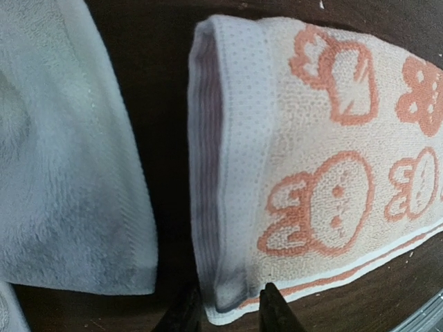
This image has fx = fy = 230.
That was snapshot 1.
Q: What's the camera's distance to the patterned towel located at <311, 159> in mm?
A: about 88 millimeters
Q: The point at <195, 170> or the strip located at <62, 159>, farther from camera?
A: the point at <195, 170>
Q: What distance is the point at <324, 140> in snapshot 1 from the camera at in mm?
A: about 86 millimeters
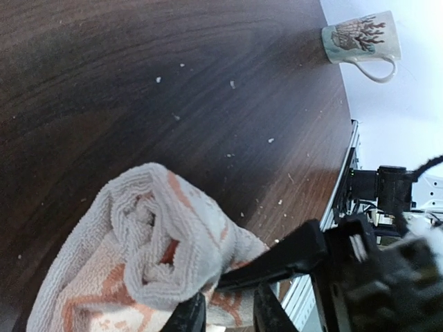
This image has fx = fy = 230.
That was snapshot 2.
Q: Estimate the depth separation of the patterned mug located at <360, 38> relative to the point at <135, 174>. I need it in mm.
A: about 206 millimeters
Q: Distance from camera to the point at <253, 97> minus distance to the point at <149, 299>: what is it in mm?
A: about 116 millimeters
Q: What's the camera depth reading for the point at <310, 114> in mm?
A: about 292 millimeters
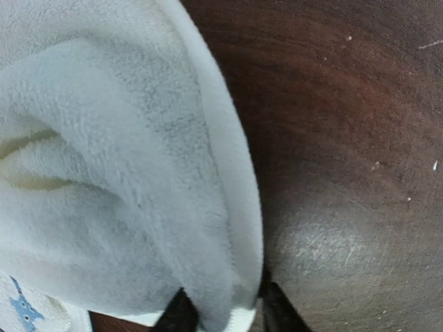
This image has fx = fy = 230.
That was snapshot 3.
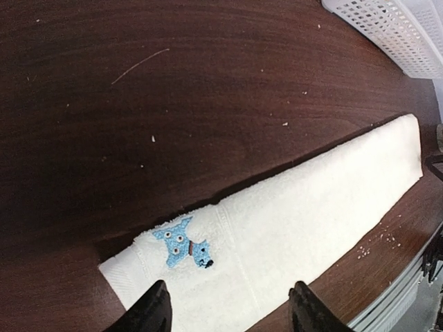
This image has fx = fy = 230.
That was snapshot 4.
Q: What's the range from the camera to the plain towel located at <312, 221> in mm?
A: about 221 millimeters
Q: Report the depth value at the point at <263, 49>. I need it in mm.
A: about 207 millimeters
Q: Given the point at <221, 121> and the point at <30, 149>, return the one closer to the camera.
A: the point at <30, 149>
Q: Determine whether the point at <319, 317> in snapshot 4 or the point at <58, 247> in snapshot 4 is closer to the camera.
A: the point at <319, 317> in snapshot 4
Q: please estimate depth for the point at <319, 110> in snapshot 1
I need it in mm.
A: about 74 millimeters
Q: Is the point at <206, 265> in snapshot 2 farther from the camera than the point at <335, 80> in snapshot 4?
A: no
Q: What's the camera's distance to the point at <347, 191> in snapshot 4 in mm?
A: about 247 millimeters
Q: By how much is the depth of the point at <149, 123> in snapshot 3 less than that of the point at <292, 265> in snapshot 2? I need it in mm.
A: 47 millimeters
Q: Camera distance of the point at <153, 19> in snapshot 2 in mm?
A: about 116 millimeters
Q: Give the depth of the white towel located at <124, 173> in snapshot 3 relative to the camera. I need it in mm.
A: about 67 millimeters
